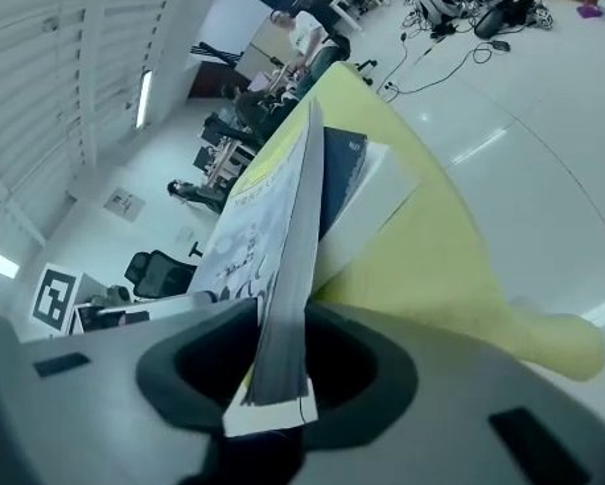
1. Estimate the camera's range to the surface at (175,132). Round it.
From the lens, the surface at (175,132) is about 357 cm away.
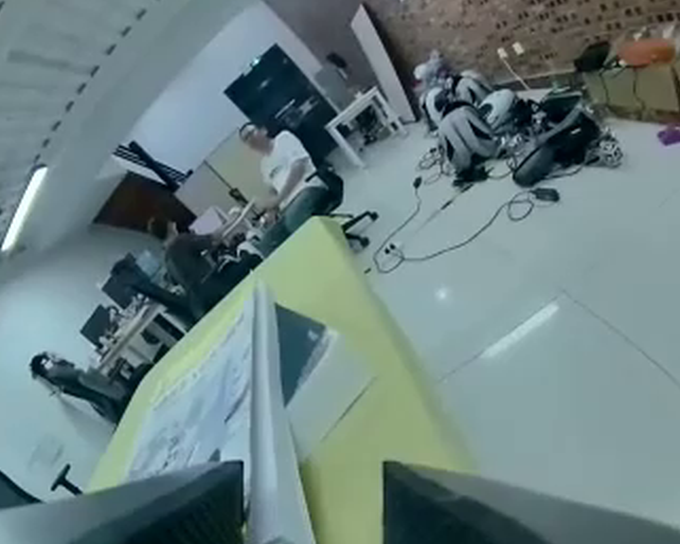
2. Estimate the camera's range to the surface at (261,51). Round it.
From the lens, the surface at (261,51) is about 716 cm away.
